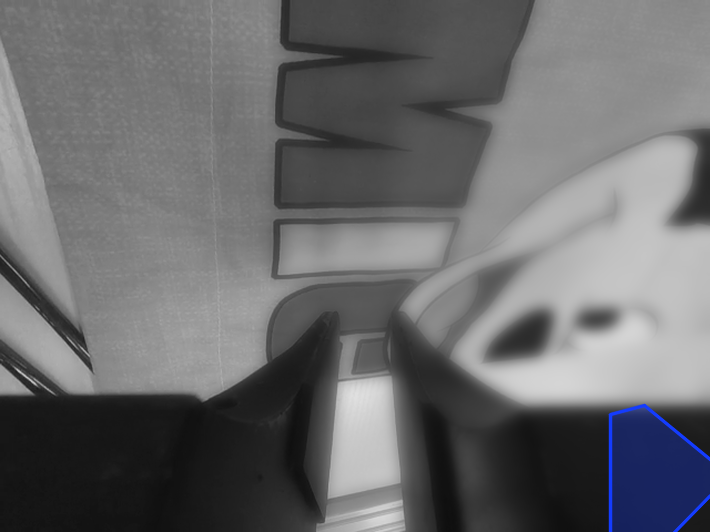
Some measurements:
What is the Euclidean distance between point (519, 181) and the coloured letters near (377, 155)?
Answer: ~6.3 centimeters
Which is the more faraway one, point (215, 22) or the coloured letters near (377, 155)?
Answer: the coloured letters near (377, 155)
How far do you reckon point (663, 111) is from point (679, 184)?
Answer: ~4.8 centimeters
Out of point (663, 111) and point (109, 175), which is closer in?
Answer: point (109, 175)
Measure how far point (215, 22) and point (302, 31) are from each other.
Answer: ~2.2 centimeters
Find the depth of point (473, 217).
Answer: ~17.7 centimeters
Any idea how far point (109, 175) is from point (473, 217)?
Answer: ~13.0 centimeters
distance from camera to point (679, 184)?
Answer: ~19.8 centimeters
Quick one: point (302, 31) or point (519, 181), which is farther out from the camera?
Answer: point (519, 181)
